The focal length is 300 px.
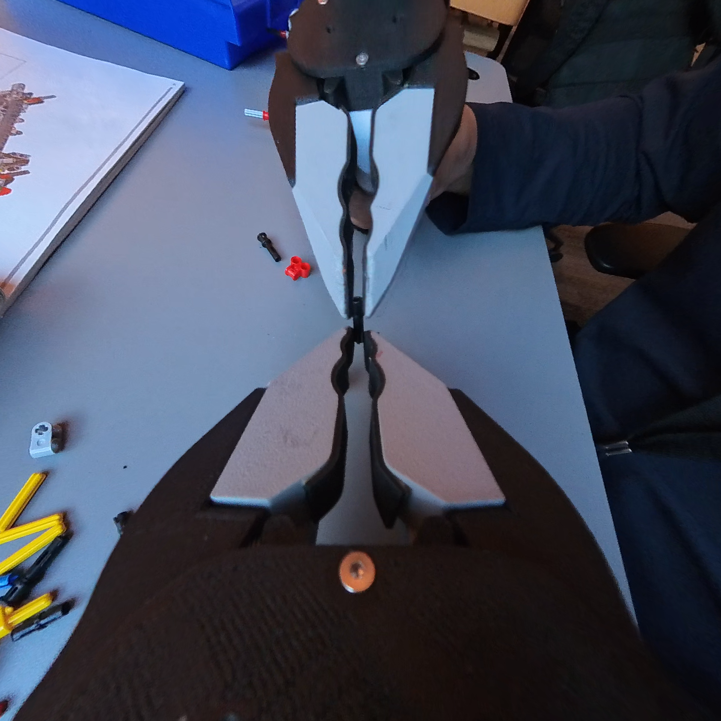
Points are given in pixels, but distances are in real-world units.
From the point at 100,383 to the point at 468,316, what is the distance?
238 mm

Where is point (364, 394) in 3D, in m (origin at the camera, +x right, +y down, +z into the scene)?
(0.002, 0.021, 0.189)

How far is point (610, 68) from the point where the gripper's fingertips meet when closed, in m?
1.165

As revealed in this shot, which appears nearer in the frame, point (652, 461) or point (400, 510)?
point (400, 510)

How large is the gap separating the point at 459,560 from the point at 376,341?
81mm

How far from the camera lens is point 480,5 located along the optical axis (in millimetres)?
420

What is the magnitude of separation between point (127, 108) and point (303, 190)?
25.2cm

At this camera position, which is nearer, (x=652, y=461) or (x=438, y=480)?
(x=438, y=480)

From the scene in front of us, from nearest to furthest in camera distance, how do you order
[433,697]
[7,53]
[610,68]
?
[433,697] → [7,53] → [610,68]

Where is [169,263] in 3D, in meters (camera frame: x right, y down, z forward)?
(-0.128, -0.065, 0.203)

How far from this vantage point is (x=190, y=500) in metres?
0.064

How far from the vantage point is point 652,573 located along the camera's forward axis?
0.184m

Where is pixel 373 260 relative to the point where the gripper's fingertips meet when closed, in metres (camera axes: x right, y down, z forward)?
(0.006, -0.027, -0.026)

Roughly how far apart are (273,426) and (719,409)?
235 millimetres

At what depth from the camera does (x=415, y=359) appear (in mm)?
207

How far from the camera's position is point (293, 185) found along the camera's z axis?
13.7 centimetres

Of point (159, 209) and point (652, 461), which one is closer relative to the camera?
point (652, 461)

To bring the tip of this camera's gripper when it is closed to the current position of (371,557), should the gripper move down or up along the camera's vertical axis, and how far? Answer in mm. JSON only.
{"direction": "down", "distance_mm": 49}

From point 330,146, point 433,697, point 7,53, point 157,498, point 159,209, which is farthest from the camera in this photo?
point 7,53

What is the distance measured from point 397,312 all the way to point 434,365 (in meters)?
0.047

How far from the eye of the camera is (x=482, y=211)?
25.4 centimetres

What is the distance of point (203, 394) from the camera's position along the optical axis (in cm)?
17.0

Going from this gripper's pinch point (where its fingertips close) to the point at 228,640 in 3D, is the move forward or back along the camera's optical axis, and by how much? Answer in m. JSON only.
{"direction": "back", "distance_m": 0.110}

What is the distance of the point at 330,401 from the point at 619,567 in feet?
0.665

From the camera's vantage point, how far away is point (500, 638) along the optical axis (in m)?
0.043

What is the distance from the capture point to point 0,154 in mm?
209

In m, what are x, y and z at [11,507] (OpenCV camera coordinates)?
(-0.150, 0.063, 0.130)
